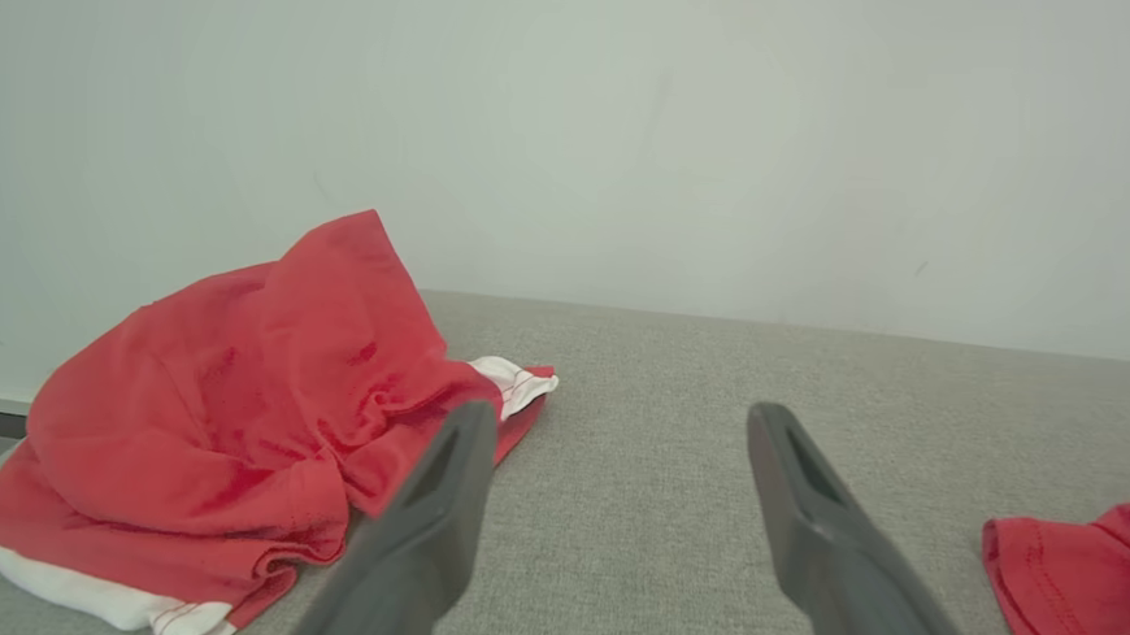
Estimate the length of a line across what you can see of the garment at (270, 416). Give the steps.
Actual size ≈ 20.8 cm
Endpoints: (19, 585), (426, 313)
Apparent size = √((426 − 19)² + (585 − 313)²) = 490 px
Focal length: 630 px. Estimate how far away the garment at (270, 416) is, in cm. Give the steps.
Depth = focal length × actual size ÷ apparent size = 630 × 20.8 ÷ 490 = 26.7 cm
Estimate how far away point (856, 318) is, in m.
0.620
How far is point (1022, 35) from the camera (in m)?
0.491
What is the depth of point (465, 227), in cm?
61.0
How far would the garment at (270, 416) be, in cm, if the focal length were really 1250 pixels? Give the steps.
Depth = focal length × actual size ÷ apparent size = 1250 × 20.8 ÷ 490 = 53.1 cm
